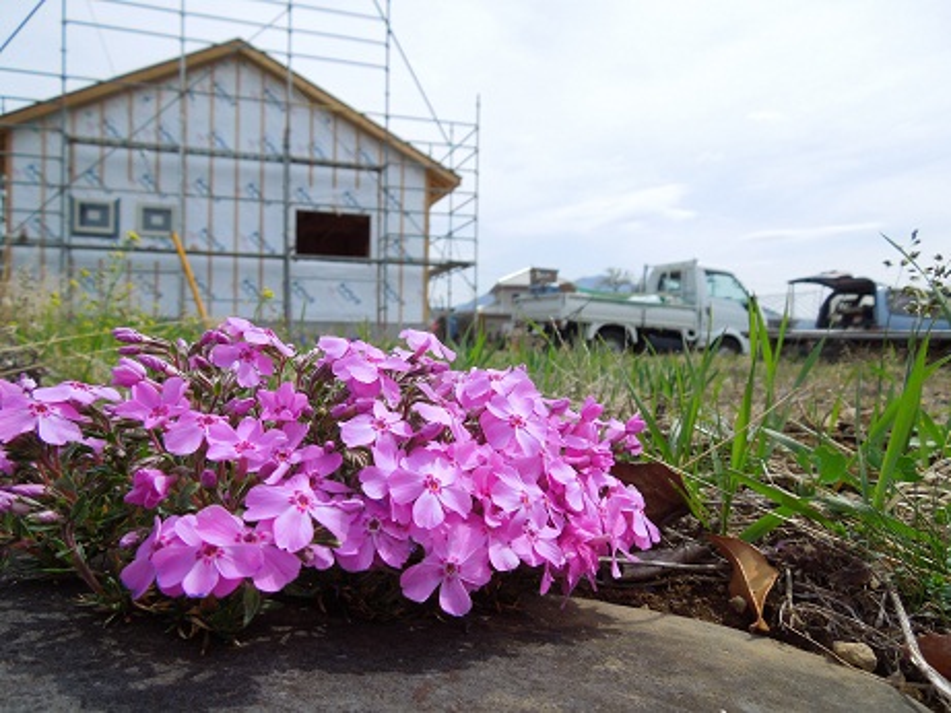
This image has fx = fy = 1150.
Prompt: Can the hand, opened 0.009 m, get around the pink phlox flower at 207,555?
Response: No.

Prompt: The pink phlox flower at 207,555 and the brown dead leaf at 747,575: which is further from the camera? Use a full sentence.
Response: Checking the pink phlox flower at 207,555 against the brown dead leaf at 747,575, the farther from the camera turns out to be the brown dead leaf.

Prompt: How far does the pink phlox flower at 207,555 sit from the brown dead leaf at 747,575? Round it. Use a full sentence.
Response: The brown dead leaf at 747,575 and the pink phlox flower at 207,555 sit about 15 cm from each other.

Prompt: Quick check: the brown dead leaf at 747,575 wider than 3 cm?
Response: No.

